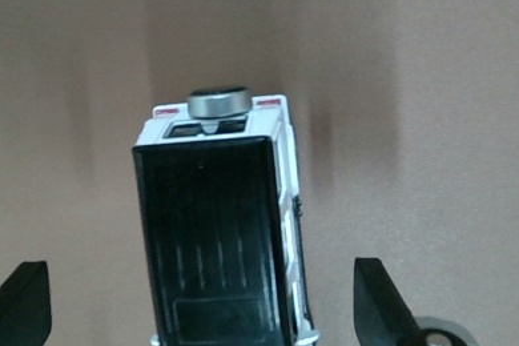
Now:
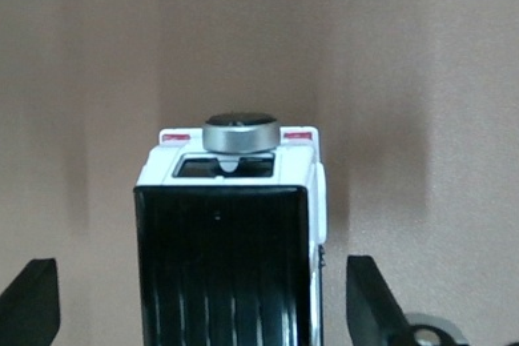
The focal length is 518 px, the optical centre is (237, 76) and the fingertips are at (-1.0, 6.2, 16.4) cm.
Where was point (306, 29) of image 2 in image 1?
[273, 13]
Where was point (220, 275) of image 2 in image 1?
[206, 214]
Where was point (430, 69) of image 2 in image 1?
[381, 41]
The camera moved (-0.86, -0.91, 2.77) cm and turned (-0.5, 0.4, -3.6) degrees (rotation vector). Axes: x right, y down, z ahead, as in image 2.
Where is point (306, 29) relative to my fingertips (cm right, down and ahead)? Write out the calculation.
Same point in image 1: (273, 13)
Lens distortion: small
With the camera's turn undone = (273, 13) rotated by (0.5, -0.4, 3.6) degrees = (273, 11)
Parallax in x = 273 − 306 = -33 px
Pixels from centre = 273 − 237 = 36 px
Depth = (focal length × move right − pixels from centre × move ahead) ÷ parallax = (518 × (-0.86) − 36 × 2.77) ÷ (-33) = (-445.48 − 99.72) ÷ (-33) = -545.2 ÷ (-33) = 16.5 cm
Right of the camera = (x − centre x) × depth ÷ focal length = (306 − 237) × 16.5 ÷ 518 = 2.2 cm
Down from the camera = (y − centre y) × depth ÷ focal length = (29 − 76) × 16.5 ÷ 518 = -1.5 cm
Offset = (right, down, depth) − fingertips = (2.2, -1.5, 16.5) − (-1.0, 6.2, 16.4) = (3.2, -7.7, 0.1) cm
Between the fingers? no
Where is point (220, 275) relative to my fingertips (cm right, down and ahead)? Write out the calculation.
Same point in image 1: (206, 214)
Lens distortion: small
With the camera's turn undone = (206, 214) rotated by (0.5, -0.4, 3.6) degrees = (194, 207)
Parallax in y = 207 − 275 = -68 px
Pixels from centre = 207 − 76 = 131 px
Depth = (focal length × move down − pixels from centre × move ahead) ÷ parallax = (518 × (-0.91) − 131 × 2.77) ÷ (-68) = (-471.38 − 362.87) ÷ (-68) = -834.25 ÷ (-68) = 12.3 cm
Right of the camera = (x − centre x) × depth ÷ focal length = (220 − 237) × 12.3 ÷ 518 = -0.4 cm
Down from the camera = (y − centre y) × depth ÷ focal length = (275 − 76) × 12.3 ÷ 518 = 4.7 cm
Offset = (right, down, depth) − fingertips = (-0.4, 4.7, 12.3) − (-1.0, 6.2, 16.4) = (0.6, -1.5, -4.1) cm
Between the fingers? maybe
